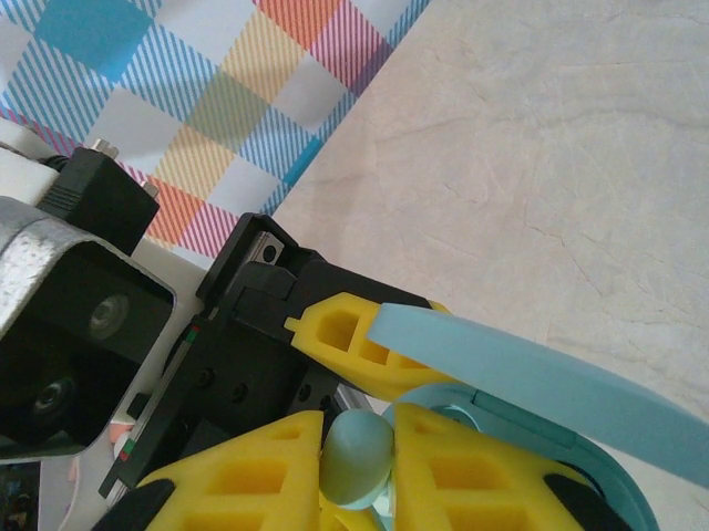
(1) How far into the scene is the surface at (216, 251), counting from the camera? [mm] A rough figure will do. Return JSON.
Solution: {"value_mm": 718}
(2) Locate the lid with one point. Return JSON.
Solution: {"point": [532, 382]}
